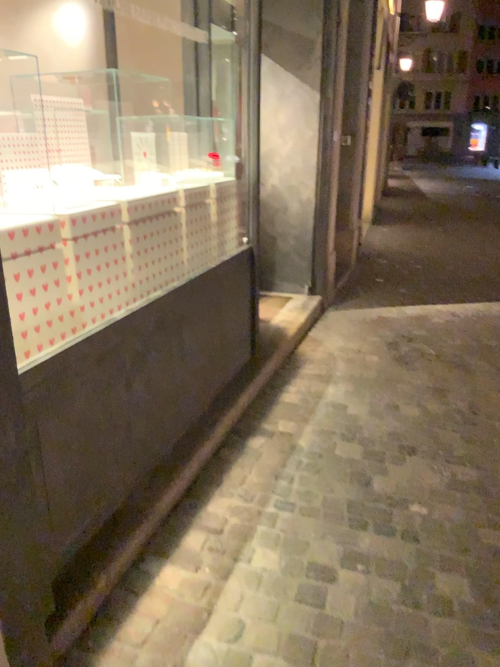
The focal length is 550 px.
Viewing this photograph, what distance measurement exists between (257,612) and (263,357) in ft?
6.46

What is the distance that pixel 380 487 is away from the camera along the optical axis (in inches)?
92.1

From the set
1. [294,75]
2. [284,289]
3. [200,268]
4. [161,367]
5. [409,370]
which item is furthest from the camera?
[284,289]

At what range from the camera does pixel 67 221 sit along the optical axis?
1915 mm

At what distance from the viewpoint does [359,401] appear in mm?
3133

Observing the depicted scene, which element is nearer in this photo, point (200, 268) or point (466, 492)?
point (466, 492)

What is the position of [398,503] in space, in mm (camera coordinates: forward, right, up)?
(2244, 606, -716)

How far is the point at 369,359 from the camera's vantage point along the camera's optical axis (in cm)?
375

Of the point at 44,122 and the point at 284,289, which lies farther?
the point at 284,289

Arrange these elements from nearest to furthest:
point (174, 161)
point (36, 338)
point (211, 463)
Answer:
point (36, 338)
point (211, 463)
point (174, 161)

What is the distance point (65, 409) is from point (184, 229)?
140cm

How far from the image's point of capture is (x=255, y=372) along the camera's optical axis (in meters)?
3.34

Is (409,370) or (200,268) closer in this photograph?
(200,268)

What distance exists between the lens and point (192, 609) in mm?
1692

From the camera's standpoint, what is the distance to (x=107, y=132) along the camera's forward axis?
272cm

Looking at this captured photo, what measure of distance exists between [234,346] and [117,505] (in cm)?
131

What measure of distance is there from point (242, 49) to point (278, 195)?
5.81ft

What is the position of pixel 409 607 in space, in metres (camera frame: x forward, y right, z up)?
(1.74, 0.50, -0.88)

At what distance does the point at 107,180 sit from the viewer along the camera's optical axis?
254cm

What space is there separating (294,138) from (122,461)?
3202mm

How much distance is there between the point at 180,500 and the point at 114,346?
2.26 ft

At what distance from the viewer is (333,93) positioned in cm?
445

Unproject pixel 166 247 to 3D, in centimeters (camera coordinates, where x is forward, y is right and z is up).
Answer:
(268, -40, 38)
